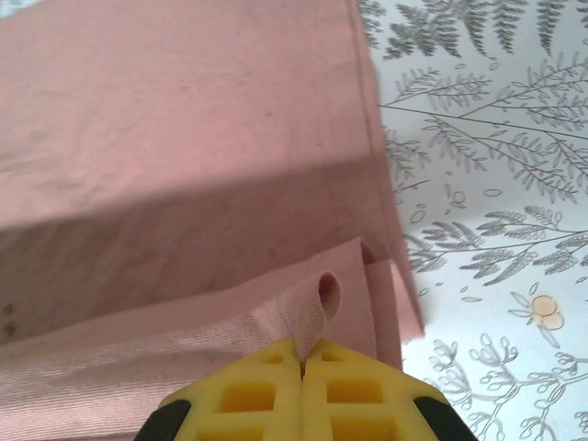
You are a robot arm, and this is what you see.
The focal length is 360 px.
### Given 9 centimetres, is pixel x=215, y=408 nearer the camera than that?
yes

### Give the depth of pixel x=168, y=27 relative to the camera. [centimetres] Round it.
about 24 centimetres

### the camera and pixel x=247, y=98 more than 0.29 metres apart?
no

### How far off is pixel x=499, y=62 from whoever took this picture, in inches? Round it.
about 7 inches

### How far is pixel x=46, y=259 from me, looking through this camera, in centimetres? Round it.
about 25 centimetres

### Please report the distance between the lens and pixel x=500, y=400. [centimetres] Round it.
about 18 centimetres

